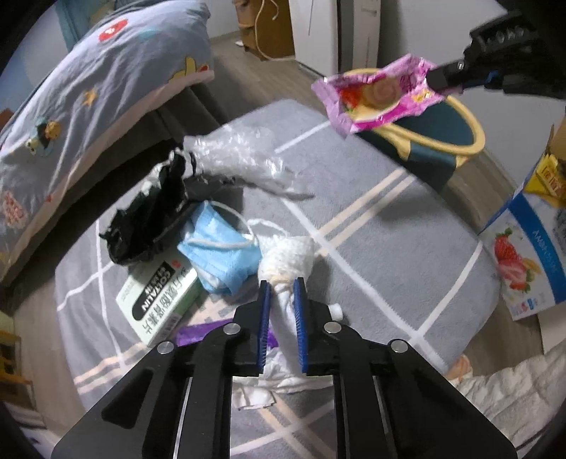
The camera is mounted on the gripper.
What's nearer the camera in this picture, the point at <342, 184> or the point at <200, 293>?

The point at <200, 293>.

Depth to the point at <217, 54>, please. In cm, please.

135.5 centimetres.

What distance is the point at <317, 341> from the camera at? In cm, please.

7.4 centimetres.

